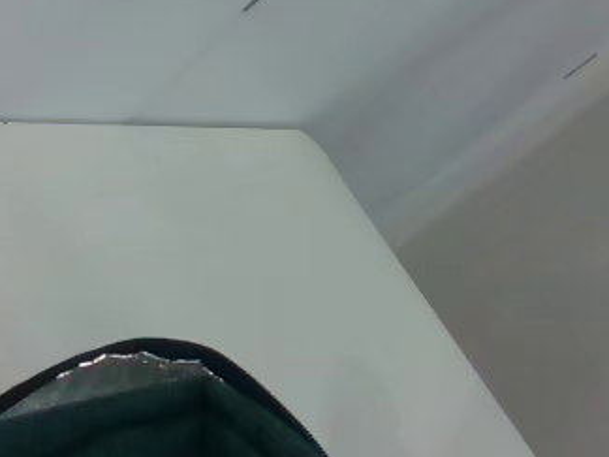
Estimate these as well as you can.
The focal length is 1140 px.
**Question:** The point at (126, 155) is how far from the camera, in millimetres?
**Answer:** 667 millimetres.

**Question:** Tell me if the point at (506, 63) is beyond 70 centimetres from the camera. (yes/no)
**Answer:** Yes.

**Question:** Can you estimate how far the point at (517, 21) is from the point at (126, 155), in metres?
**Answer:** 0.433 metres.

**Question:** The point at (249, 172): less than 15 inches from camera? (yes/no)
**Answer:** No.

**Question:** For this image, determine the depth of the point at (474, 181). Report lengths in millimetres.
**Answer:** 1484 millimetres.

